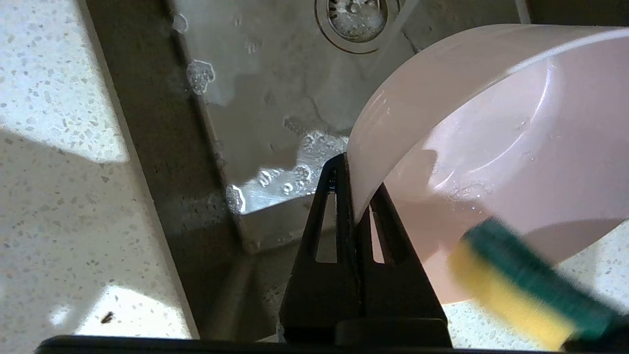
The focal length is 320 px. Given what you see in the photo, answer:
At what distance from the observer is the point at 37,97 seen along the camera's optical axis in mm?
187

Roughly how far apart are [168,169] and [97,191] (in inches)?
2.51

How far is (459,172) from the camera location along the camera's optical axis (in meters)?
0.160

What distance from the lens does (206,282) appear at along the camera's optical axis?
9.92 inches

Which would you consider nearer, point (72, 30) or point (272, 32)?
point (72, 30)

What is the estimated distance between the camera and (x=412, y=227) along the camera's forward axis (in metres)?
0.160

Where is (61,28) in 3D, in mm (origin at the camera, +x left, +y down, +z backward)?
(154, -91, -189)

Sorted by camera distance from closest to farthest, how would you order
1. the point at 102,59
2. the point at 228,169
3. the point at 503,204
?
1. the point at 503,204
2. the point at 102,59
3. the point at 228,169

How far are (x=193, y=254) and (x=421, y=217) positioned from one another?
175 mm

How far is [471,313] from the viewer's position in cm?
23.3

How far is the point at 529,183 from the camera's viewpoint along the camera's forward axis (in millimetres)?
150

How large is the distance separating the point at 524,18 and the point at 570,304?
48.0cm

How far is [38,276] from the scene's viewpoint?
7.38 inches

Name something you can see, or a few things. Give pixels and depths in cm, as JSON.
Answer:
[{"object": "drain strainer", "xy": [353, 19], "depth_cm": 43.9}]

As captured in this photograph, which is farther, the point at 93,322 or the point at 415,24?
the point at 415,24

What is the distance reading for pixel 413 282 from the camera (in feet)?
0.251

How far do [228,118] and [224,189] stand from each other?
9.2 centimetres

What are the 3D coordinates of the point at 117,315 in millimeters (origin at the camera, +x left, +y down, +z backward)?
(124, 85, -195)
